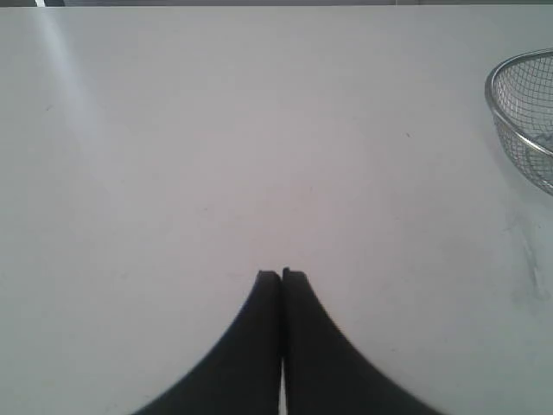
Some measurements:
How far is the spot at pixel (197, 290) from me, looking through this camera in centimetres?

Maybe 26.7 cm.

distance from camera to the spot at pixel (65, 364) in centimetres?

23.1 cm.

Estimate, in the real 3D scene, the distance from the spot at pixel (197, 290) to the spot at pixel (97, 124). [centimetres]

Best guess: 22.8 cm.

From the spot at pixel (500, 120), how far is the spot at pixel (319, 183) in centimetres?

Just about 14.3 cm.

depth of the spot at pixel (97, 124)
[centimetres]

I'd estimate 41.3 cm.

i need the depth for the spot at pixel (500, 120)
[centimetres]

It's 32.1 cm away.

